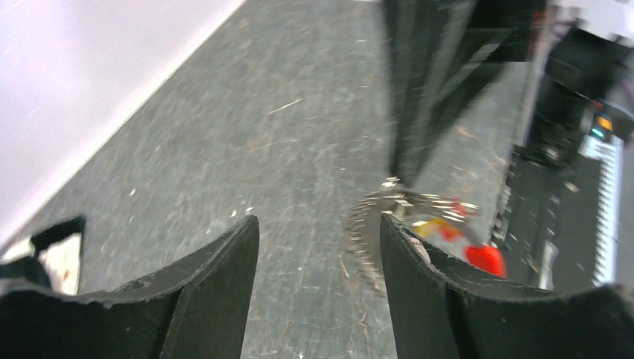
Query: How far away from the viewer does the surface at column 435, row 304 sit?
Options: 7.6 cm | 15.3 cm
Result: 7.6 cm
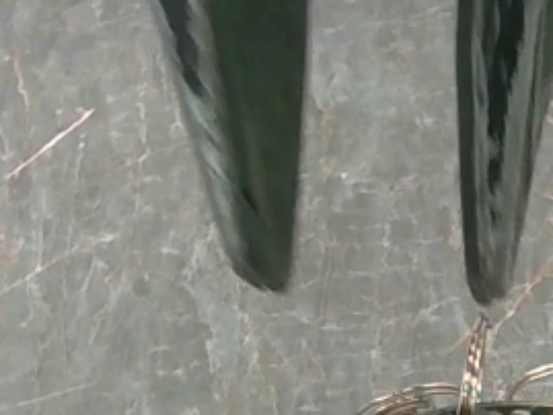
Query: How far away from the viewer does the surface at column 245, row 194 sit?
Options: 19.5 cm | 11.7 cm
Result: 11.7 cm
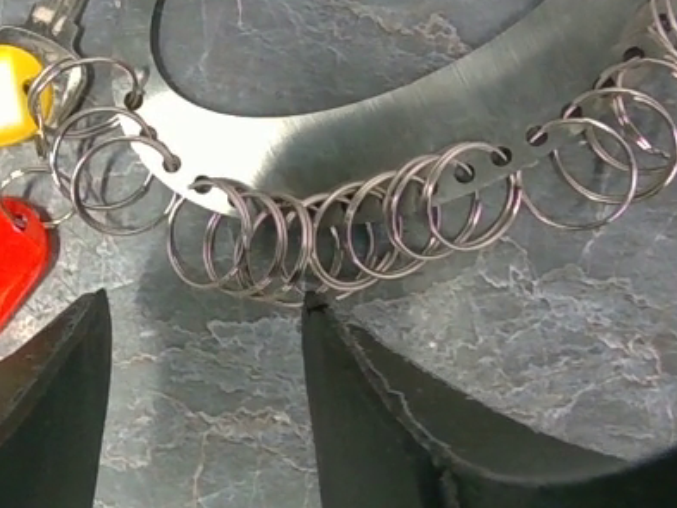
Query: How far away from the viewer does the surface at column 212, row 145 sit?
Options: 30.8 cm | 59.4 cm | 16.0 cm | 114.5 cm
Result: 16.0 cm
